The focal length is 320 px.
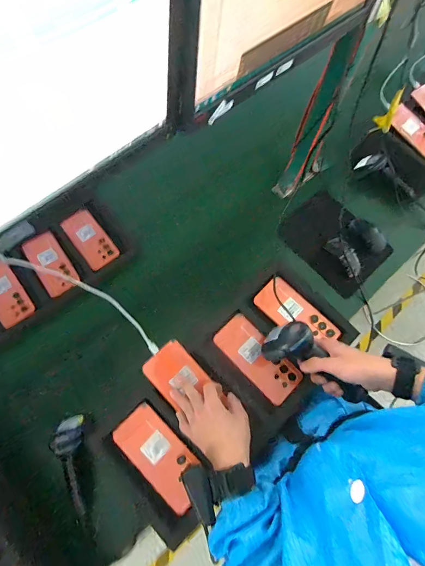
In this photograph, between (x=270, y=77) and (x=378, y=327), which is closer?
(x=270, y=77)

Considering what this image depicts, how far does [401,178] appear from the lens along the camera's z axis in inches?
34.72

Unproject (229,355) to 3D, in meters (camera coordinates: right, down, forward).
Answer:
(0.033, 0.139, 0.609)

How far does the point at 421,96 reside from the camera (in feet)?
3.12

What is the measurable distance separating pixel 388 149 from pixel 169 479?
3.103 ft

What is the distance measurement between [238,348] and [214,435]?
0.18 metres

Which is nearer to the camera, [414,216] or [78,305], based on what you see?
[78,305]

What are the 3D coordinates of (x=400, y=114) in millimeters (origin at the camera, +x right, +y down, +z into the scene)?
(549, -493, 932)

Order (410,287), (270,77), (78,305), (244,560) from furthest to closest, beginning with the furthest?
(410,287) > (78,305) > (270,77) > (244,560)

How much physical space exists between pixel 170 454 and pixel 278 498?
0.703ft

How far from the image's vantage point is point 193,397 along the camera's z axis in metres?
0.55

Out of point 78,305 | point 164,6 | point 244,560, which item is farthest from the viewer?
point 78,305

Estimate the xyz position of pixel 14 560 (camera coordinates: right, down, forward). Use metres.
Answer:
(-0.334, 0.470, 0.540)

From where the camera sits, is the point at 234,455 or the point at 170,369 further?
the point at 170,369

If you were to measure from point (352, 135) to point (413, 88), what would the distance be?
0.27 m

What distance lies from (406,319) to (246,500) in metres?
1.49

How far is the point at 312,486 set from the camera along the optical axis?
383mm

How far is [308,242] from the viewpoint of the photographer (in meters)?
0.84

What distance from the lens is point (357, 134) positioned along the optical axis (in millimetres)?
894

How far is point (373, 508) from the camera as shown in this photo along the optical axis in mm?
293

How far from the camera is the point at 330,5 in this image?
42.7cm

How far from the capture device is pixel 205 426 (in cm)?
48.4

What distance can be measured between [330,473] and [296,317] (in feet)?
1.03
